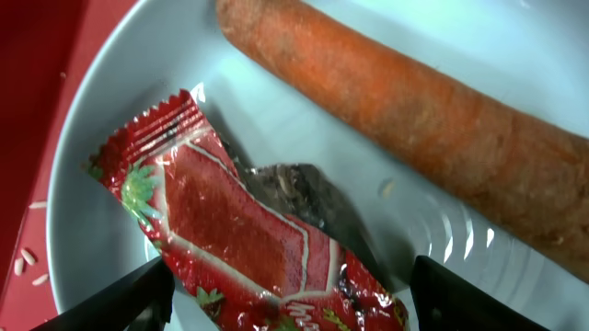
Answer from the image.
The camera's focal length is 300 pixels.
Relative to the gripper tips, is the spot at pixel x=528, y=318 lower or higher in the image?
lower
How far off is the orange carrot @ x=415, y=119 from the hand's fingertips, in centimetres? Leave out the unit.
6.0
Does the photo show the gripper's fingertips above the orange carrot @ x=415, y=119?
no
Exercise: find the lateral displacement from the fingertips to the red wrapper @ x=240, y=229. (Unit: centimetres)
1.3 left
